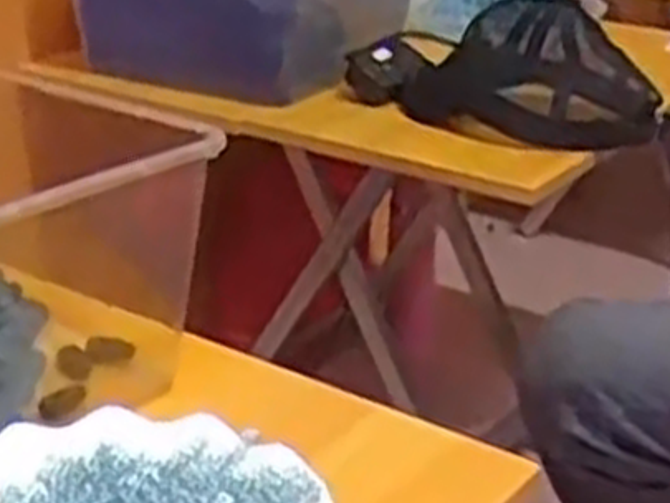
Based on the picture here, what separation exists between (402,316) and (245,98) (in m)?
0.853

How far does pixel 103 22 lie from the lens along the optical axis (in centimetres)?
127.3

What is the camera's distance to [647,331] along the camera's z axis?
1.041 meters

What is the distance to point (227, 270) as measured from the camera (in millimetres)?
1551

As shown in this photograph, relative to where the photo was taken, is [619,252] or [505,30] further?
[619,252]

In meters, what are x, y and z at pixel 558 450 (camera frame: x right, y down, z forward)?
(0.183, 0.164, 1.081)

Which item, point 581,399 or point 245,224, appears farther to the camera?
point 245,224

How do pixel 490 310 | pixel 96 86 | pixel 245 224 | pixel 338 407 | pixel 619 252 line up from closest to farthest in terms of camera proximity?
pixel 338 407 < pixel 96 86 < pixel 245 224 < pixel 490 310 < pixel 619 252

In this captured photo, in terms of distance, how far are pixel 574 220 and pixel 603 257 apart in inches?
4.25

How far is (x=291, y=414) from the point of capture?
2.274 ft

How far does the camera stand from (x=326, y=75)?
124.2 centimetres

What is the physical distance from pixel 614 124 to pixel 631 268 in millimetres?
1344

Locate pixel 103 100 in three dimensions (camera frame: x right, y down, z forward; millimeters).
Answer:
(-241, -157, 1309)

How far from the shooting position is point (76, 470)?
603 millimetres

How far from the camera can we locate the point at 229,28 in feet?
3.888

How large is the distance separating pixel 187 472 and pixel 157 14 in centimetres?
70.5

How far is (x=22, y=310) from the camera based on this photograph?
748 mm

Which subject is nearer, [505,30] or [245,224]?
[505,30]

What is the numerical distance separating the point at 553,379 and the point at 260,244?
0.561 m

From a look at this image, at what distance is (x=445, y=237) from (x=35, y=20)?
75.2cm

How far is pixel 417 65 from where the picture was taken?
4.259ft

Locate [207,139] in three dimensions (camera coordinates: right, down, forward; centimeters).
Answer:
(-6.6, -5.8, 65.8)

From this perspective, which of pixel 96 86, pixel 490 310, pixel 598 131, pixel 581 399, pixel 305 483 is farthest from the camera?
pixel 490 310
